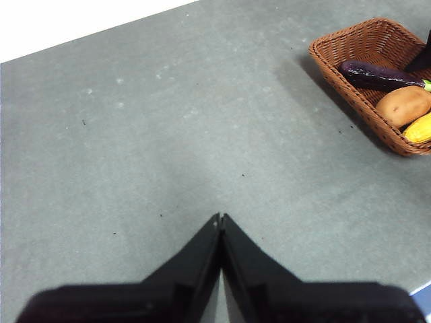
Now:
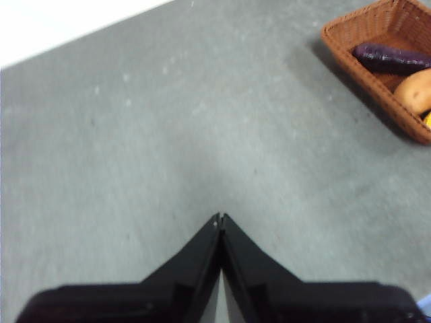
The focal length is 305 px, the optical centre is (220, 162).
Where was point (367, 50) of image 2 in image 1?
[352, 67]
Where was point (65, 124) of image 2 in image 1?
[56, 123]
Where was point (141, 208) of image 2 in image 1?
[129, 207]
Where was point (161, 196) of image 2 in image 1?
[150, 196]
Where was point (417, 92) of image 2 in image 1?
[397, 107]
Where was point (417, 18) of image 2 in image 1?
[398, 40]
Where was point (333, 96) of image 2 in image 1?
[319, 108]
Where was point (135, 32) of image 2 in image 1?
[131, 38]
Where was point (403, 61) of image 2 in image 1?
[384, 78]
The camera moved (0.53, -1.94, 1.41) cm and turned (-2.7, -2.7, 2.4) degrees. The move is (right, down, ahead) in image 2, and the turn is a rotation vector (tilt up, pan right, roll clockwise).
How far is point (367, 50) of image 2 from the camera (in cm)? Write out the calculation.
Same point in image 1: (352, 67)
Lens distortion: small
With the camera's turn undone = (352, 67) rotated by (2.7, 2.7, -2.4) degrees = (367, 43)
Parallax in y = 43 - 50 = -7 px, too small to triangulate
Depth by eye ≈ 52.2 cm
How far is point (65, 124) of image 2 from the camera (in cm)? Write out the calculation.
Same point in image 1: (56, 123)
Lens distortion: small
With the camera's turn undone = (56, 123) rotated by (2.7, 2.7, -2.4) degrees = (71, 116)
Parallax in y = 116 - 124 = -8 px, too small to triangulate
Depth by eye ≈ 58.9 cm
